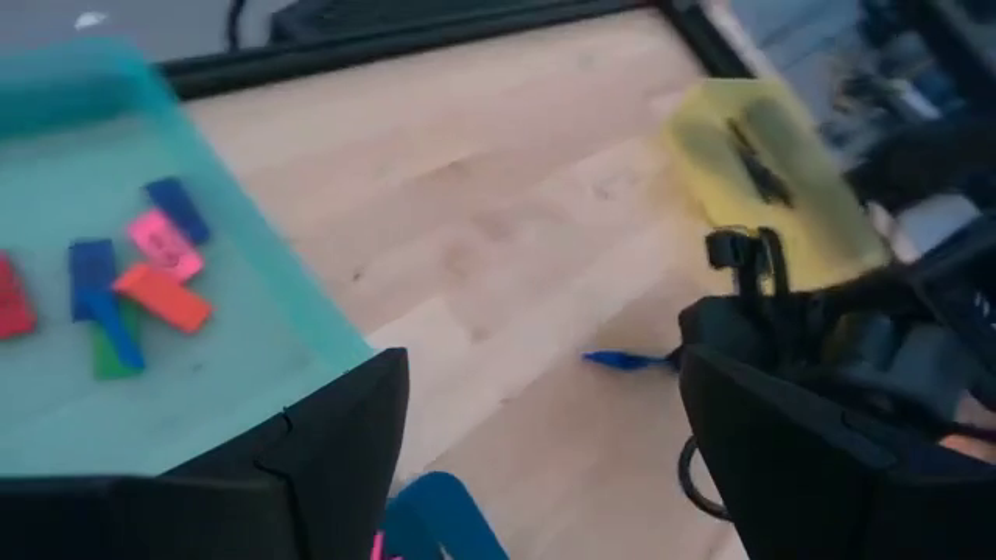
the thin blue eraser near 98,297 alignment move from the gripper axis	Left: 23 centimeters / down: 4 centimeters.
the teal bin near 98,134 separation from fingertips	36 centimeters.
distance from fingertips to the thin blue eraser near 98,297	28 centimeters.
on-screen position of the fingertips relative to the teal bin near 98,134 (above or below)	Below.
